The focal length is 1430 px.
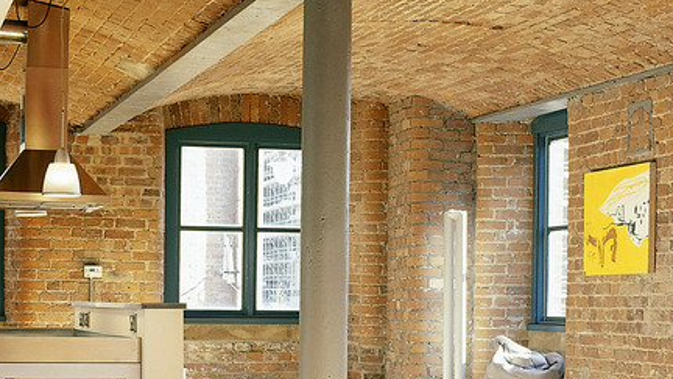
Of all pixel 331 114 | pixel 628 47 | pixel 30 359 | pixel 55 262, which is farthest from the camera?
pixel 55 262

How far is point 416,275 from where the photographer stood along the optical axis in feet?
40.9

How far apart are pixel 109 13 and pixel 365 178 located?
176 inches

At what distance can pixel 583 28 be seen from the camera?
8.81 m

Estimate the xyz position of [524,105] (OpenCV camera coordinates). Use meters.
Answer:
(1.49, -0.67, 11.38)

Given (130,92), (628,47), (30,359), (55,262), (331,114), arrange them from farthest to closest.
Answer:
(55,262) > (130,92) > (628,47) > (30,359) > (331,114)

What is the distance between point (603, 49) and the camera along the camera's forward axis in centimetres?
924

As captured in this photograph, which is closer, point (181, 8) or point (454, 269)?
point (181, 8)

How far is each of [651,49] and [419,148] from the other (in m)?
3.73

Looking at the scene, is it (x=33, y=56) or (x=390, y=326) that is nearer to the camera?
(x=33, y=56)

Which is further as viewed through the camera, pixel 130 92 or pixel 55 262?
pixel 55 262

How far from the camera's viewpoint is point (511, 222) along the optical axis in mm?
12310

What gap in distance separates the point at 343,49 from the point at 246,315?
7.24m

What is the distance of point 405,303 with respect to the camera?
495 inches

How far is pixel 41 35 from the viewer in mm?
9148

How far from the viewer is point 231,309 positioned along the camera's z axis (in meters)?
13.2

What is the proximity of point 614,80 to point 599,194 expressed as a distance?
2.85ft

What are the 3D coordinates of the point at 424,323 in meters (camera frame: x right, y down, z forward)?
(0.76, 1.16, 12.40)

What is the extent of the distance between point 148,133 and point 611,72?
189 inches

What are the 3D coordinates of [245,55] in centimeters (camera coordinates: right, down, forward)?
(-67, -98, 1053)

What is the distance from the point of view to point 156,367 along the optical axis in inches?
293

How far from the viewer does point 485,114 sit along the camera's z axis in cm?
1214

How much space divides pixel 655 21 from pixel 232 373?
6.02m
